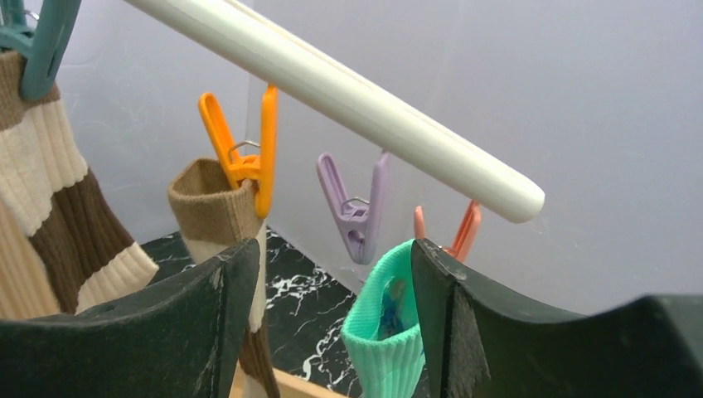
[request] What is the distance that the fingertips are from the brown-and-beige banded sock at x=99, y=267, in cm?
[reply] approx. 16.4 centimetres
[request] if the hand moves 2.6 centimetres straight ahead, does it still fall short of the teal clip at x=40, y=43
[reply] yes
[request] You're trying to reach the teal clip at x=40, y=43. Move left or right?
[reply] left
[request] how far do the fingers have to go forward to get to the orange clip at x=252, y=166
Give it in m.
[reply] approx. 0.029 metres
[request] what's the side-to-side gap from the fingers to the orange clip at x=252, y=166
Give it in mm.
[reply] left by 34 millimetres
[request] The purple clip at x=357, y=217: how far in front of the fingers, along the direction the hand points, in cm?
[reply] approx. 2.2 centimetres
